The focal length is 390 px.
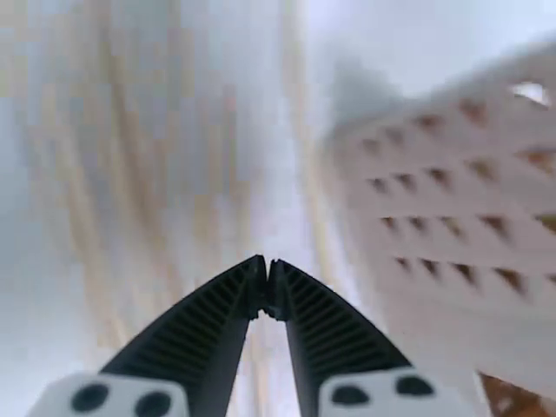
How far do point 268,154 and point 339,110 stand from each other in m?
0.040

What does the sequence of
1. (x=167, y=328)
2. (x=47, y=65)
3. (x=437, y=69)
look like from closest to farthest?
(x=167, y=328)
(x=47, y=65)
(x=437, y=69)

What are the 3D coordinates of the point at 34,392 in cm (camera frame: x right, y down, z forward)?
(-9.7, 7.1, 15.0)

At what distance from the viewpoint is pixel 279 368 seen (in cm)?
17.7

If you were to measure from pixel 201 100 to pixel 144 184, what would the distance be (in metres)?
0.042

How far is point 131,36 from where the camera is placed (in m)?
0.153

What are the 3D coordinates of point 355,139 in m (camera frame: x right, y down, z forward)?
(0.031, -0.031, 0.173)

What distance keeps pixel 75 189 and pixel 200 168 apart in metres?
0.048

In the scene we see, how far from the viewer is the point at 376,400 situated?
7.3 cm

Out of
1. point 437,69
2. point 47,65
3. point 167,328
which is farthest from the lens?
point 437,69

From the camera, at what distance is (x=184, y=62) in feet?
0.526

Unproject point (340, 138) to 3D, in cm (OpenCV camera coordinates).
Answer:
(2.6, -3.3, 18.4)

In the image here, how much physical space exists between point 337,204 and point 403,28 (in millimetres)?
93

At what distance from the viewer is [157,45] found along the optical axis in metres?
0.157

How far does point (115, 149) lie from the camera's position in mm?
154

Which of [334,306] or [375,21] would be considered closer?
[334,306]

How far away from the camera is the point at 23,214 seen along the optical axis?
0.476ft

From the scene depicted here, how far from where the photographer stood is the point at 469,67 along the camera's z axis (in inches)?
8.23

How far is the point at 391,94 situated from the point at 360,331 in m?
0.132

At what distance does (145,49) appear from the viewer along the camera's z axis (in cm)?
15.5

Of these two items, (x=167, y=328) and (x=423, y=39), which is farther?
(x=423, y=39)

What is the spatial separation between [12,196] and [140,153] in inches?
1.86
